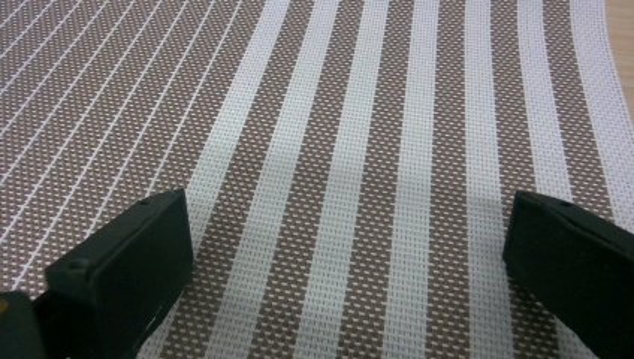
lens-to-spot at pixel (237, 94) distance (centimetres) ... 13
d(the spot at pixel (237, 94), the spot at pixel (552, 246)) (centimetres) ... 11
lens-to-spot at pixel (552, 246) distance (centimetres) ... 7
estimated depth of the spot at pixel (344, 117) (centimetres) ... 12
